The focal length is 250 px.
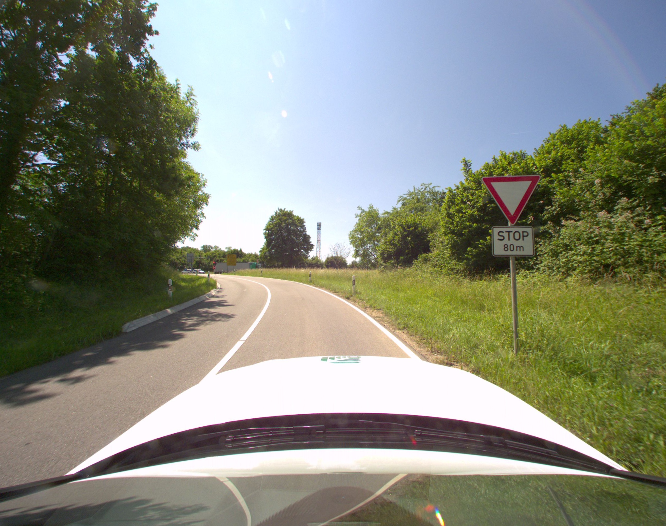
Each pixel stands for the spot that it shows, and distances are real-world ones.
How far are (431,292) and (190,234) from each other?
95.6 ft

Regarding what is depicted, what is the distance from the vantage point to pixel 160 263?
56.6 feet

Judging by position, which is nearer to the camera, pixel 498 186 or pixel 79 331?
pixel 498 186

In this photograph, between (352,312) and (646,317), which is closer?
(646,317)

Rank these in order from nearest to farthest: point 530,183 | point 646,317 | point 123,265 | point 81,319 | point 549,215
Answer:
point 530,183 < point 646,317 < point 81,319 < point 549,215 < point 123,265

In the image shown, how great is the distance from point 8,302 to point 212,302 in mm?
5316

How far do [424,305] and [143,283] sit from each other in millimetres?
14426

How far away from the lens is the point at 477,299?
7.45 metres

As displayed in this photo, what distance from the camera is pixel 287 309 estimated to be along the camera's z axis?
8.48 m

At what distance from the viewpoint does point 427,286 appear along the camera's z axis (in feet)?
35.1

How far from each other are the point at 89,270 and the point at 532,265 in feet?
58.9

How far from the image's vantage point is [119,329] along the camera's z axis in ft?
19.9

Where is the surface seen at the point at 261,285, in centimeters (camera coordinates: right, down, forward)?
(-569, 180, 1859)

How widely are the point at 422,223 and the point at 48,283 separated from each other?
22.0m

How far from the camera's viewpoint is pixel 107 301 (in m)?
9.98

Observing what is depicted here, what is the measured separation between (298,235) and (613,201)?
52051mm

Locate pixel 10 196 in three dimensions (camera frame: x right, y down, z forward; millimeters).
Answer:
(-10099, -1978, 7700)

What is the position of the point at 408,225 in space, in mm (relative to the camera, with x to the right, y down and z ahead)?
(5997, -3001, 21080)

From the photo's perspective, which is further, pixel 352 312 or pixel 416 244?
pixel 416 244

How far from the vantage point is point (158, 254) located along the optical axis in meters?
15.3

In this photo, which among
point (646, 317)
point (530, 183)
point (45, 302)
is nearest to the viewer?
point (530, 183)

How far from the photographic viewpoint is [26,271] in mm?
8432

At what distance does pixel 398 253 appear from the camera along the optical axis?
70.2ft
